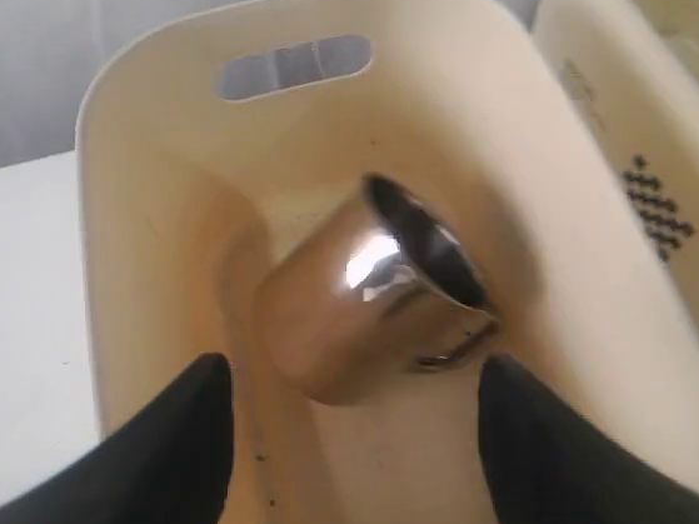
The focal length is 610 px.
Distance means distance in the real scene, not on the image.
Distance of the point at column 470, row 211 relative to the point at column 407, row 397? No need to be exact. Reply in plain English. Somewhere around 103 mm.
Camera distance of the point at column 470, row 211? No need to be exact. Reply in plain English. I'd estimate 329 mm.
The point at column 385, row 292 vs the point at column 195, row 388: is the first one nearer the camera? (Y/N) N
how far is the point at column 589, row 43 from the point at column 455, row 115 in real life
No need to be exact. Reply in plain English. It comes to 68 mm.
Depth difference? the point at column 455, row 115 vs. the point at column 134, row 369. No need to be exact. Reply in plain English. Roughly 84 mm.
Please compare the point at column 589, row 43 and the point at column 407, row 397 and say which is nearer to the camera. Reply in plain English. The point at column 589, row 43 is in front.
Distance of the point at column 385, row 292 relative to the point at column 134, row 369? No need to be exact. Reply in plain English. Best guess: 105 mm.
